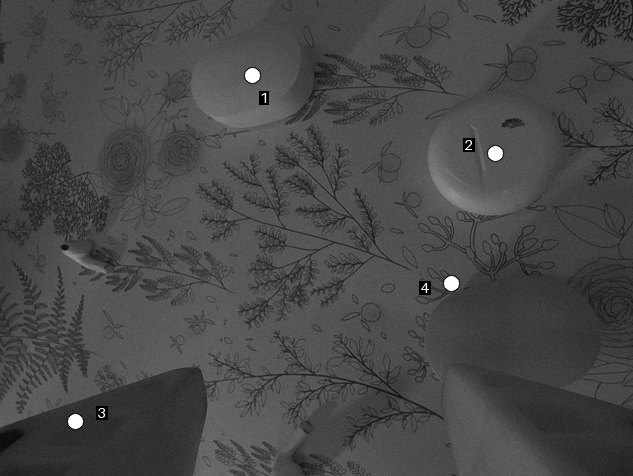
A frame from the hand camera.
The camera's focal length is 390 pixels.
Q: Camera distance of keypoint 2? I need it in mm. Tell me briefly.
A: About 146 millimetres from the camera.
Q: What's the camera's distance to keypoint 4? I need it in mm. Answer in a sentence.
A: I'd estimate 168 millimetres.
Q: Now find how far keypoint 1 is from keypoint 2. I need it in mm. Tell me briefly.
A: Approximately 111 millimetres.
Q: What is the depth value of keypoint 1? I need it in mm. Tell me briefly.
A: 177 millimetres.
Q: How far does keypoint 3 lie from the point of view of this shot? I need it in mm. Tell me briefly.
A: 69 millimetres or so.
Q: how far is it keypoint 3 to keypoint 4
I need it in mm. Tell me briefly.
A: approx 143 millimetres
